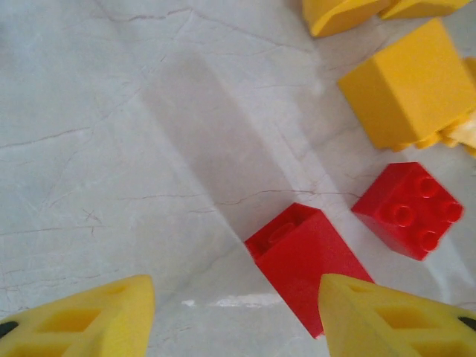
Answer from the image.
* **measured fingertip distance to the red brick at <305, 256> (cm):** 3.1
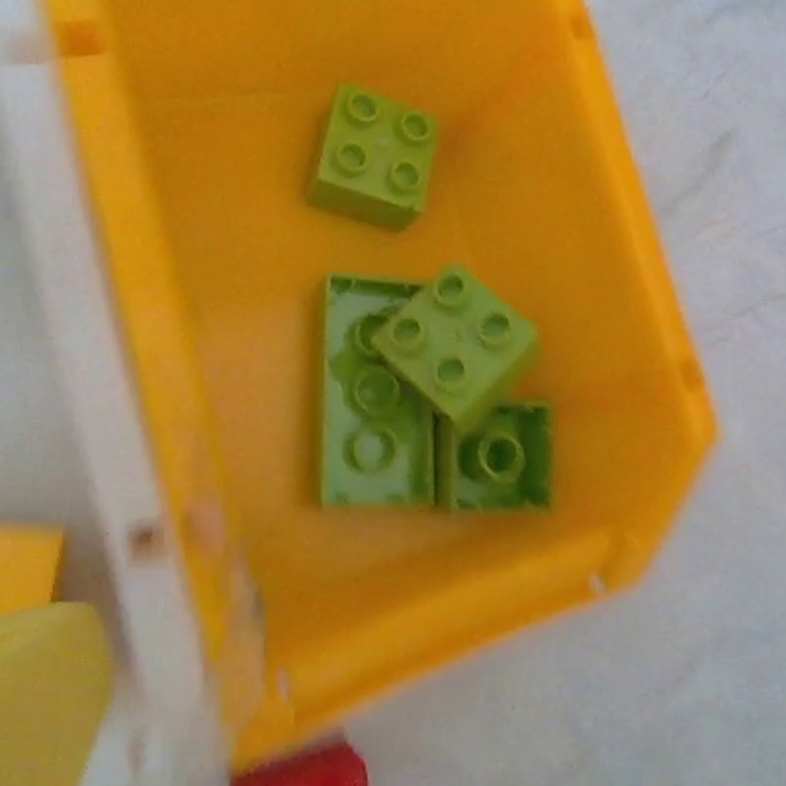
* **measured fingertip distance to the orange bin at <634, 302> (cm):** 11.0
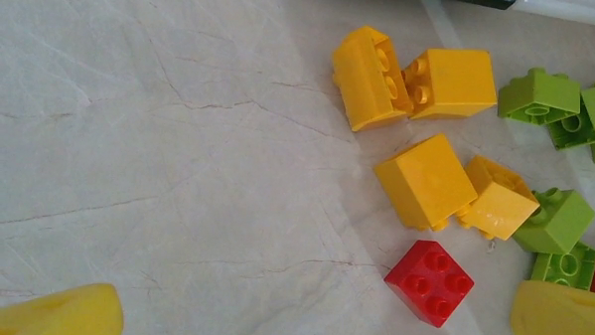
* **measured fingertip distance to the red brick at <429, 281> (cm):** 12.3
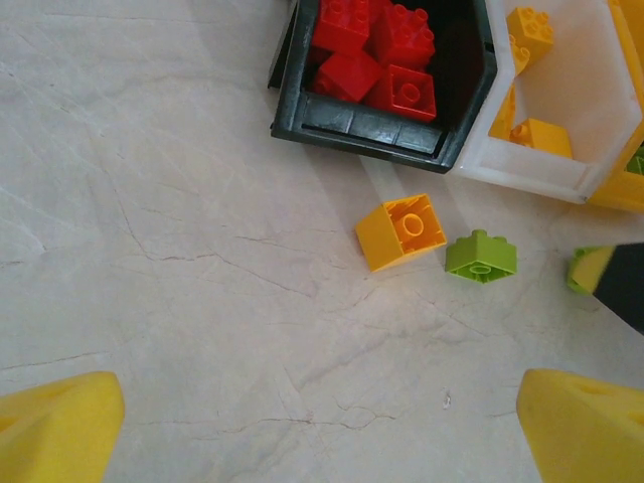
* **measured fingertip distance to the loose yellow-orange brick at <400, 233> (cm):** 14.2
